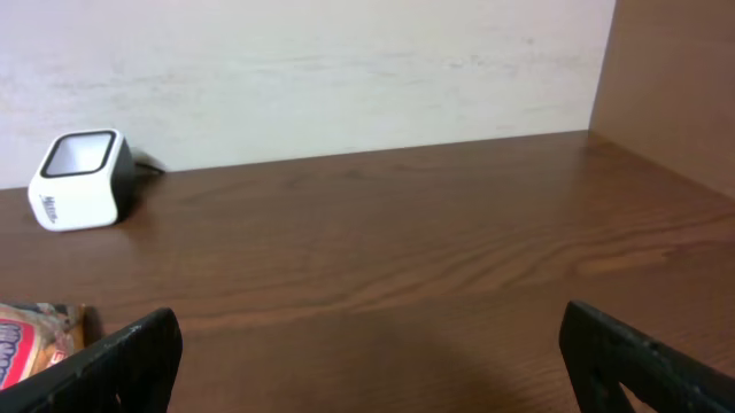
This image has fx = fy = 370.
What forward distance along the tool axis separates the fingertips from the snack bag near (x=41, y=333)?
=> 11.8 cm
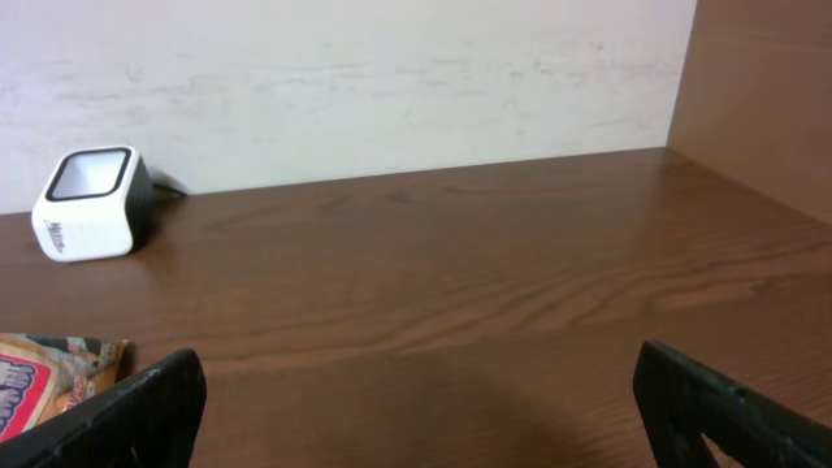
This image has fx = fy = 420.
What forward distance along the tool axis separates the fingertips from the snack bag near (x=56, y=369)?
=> 12.7 cm
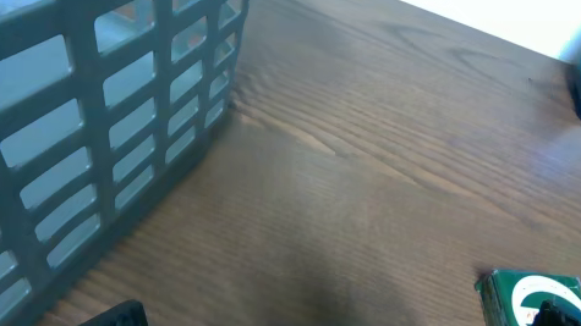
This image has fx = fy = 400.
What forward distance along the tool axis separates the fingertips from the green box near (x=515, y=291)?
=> 12.1 cm
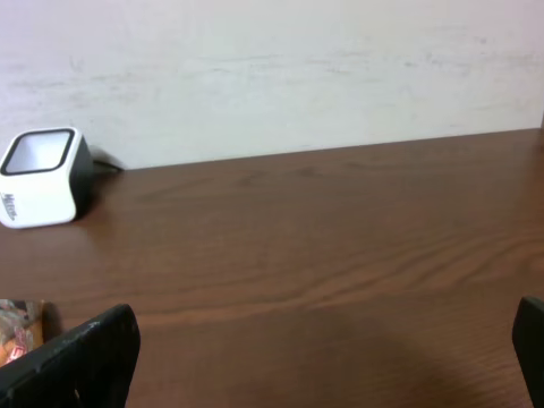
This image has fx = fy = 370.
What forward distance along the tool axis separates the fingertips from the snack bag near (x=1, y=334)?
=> 11.5 cm
